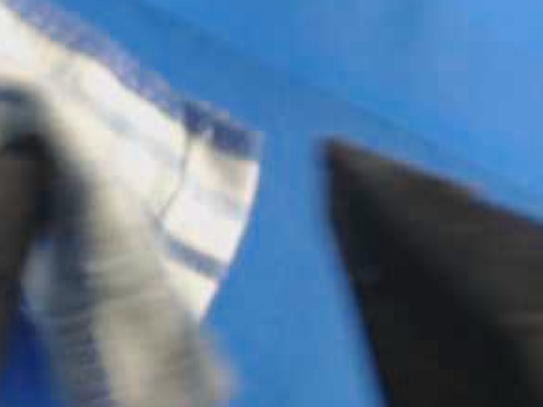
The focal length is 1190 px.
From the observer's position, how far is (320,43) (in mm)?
275

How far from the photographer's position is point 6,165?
143 mm

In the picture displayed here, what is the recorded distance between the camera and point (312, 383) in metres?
0.24

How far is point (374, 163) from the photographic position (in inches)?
5.81

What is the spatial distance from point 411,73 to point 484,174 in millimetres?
30

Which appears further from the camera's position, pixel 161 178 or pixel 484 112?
pixel 484 112

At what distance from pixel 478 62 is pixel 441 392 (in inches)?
7.01

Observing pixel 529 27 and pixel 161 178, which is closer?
pixel 161 178

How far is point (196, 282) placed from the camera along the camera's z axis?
0.722ft

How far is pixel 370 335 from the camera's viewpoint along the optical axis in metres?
0.14

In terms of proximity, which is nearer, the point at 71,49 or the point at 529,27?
the point at 71,49

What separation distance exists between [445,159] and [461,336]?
6.99 inches

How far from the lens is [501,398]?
0.10 m

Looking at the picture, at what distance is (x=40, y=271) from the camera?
6.57 inches

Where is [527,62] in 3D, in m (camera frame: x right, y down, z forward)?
(0.066, -0.036, 0.310)

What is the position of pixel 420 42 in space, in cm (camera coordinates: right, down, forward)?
(3.6, -4.0, 29.2)

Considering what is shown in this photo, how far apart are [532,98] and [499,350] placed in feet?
0.71

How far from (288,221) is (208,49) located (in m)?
0.04

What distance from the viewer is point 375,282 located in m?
0.14

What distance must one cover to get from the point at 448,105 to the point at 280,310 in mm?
75

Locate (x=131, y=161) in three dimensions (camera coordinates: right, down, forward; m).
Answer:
(-0.026, -0.008, 0.220)
